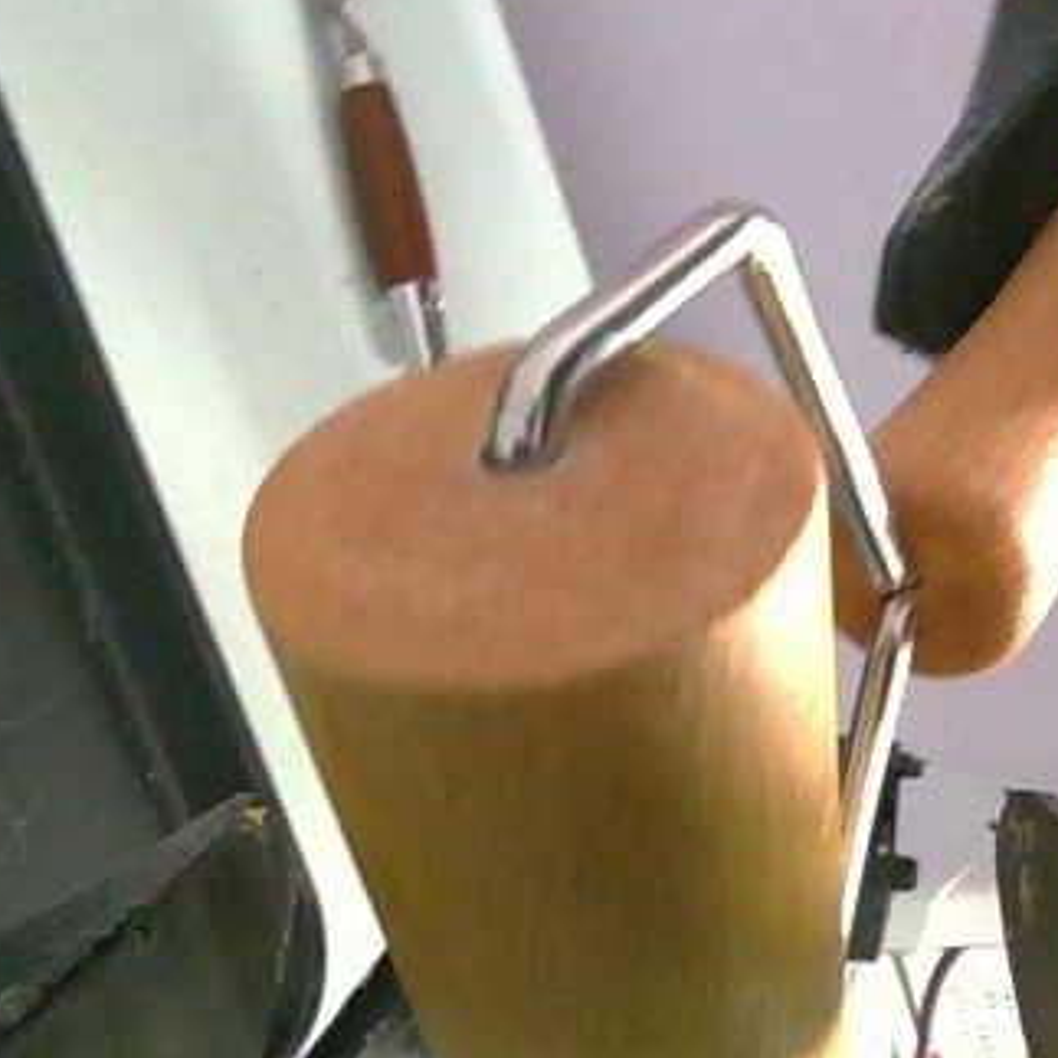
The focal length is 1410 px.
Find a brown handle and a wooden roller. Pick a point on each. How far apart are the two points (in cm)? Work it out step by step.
Brown handle: pixel (1007, 437), depth ≈ 15.8 cm
Wooden roller: pixel (555, 650), depth ≈ 8.4 cm
Difference in the image plane ≈ 5.1 cm
Depth difference = 15.8 - 8.4 = 7.4 cm
Straight-line distance = sqrt(difference in the image plane^2 + depth difference^2) = sqrt(5.1^2 + 7.4^2) = 9.0 cm
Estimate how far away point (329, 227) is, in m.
0.530
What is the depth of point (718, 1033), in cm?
11.0
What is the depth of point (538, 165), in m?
0.693
